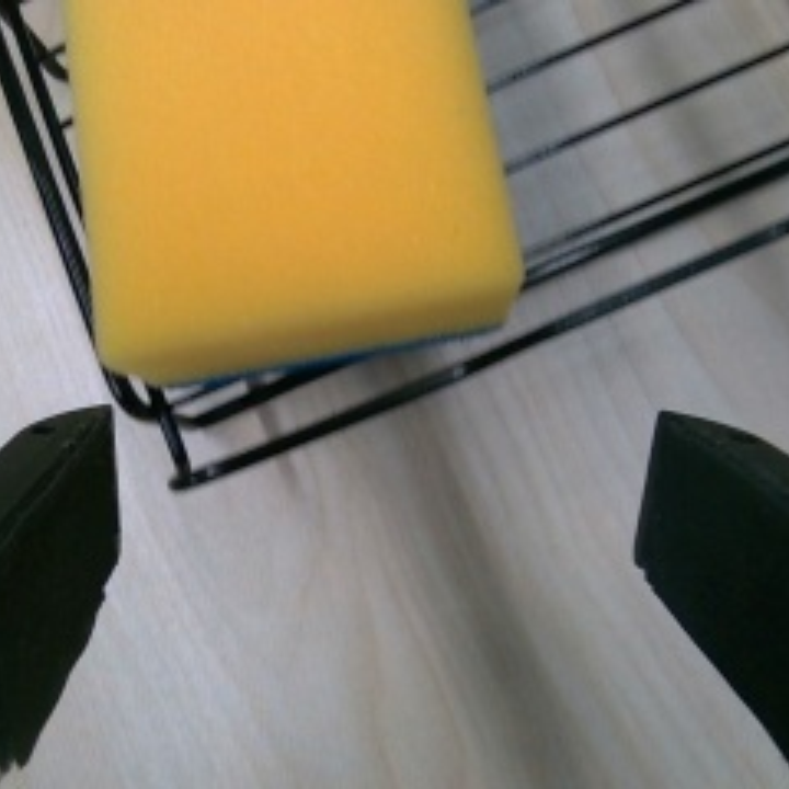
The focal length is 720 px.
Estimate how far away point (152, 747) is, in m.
0.175
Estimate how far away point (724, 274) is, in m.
0.169
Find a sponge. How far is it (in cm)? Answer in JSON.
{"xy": [284, 172], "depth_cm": 10.7}
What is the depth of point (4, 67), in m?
0.202
